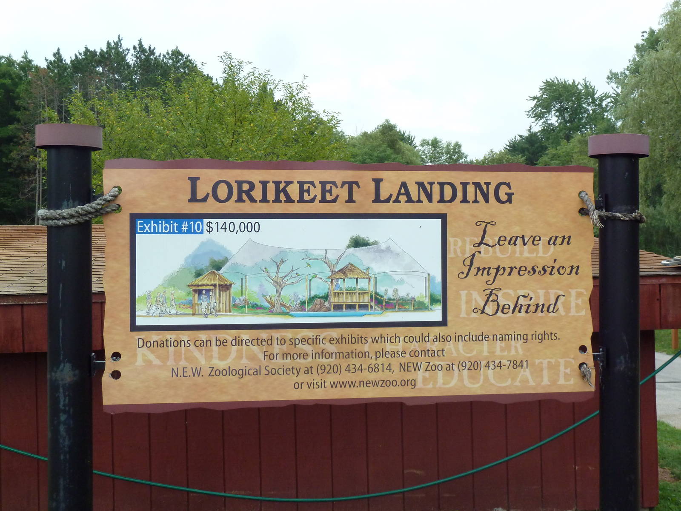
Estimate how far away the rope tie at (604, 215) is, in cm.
271.0
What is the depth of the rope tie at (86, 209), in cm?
248.0
